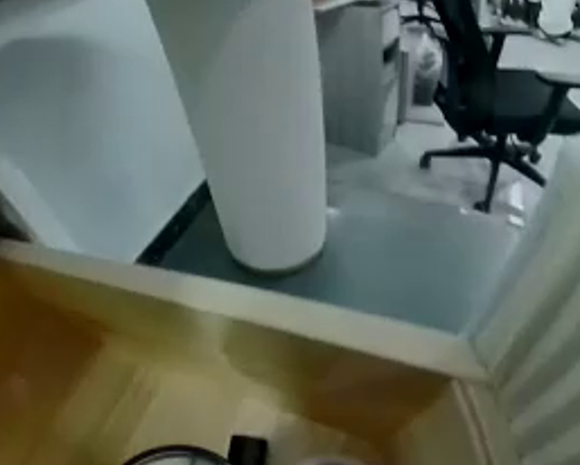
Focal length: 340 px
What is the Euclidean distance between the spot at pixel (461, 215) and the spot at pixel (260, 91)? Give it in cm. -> 76.6 cm.
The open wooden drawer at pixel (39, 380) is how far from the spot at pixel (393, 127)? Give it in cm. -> 200.5 cm.
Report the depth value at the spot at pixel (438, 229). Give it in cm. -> 104.3 cm.
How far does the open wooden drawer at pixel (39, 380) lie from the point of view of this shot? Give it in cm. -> 19.0 cm.
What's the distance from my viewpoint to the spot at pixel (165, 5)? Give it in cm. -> 48.9 cm.
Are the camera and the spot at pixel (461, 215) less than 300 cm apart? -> Yep.
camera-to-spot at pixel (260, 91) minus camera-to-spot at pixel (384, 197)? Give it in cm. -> -56.9 cm.
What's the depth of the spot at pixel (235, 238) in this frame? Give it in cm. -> 86.4 cm.
